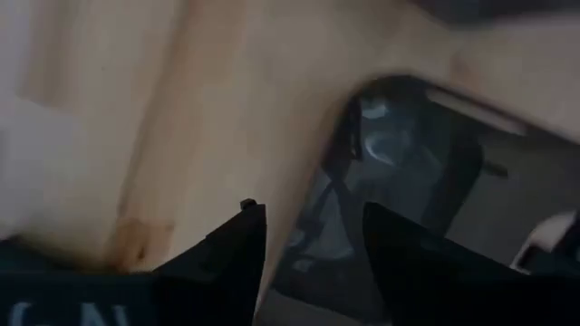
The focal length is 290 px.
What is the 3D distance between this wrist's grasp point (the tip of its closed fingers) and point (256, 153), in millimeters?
117

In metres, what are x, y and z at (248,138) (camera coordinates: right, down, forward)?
(-0.032, -0.020, 0.215)

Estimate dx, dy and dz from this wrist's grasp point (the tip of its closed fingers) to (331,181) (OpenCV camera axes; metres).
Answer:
(0.019, -0.007, 0.113)

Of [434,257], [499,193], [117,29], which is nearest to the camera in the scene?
[434,257]

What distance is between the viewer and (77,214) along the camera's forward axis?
227 millimetres

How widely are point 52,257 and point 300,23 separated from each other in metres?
0.262

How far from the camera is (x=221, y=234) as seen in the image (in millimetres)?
77

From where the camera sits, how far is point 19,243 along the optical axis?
0.754 ft

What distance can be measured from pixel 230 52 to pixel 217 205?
11.3 cm

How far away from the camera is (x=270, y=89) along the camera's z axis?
0.206m

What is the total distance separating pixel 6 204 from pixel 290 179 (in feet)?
0.721

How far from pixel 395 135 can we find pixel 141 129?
18.5 centimetres

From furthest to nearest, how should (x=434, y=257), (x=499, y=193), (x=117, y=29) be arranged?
(x=499, y=193) → (x=117, y=29) → (x=434, y=257)

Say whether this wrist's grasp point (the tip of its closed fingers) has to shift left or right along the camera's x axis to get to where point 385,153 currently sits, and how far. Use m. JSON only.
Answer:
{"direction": "right", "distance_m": 0.059}

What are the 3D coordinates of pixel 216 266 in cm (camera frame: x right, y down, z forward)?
(-1.6, 2.1, 6.0)

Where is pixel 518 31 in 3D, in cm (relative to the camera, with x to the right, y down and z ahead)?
(15.5, -9.2, 19.9)

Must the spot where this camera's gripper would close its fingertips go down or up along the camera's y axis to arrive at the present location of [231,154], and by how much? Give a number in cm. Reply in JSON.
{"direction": "up", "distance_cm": 2.8}

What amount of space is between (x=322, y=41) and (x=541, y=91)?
6.39 inches

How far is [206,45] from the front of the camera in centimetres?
19.9

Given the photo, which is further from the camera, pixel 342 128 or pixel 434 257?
pixel 342 128

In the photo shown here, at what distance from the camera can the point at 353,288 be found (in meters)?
0.245

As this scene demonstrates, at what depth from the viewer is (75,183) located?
0.726 feet

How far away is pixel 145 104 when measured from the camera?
0.682 feet

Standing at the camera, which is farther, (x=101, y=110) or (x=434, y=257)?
(x=101, y=110)

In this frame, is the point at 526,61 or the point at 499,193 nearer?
the point at 526,61

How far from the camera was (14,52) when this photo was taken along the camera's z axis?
0.653ft

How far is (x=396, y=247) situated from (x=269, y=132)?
0.149 m
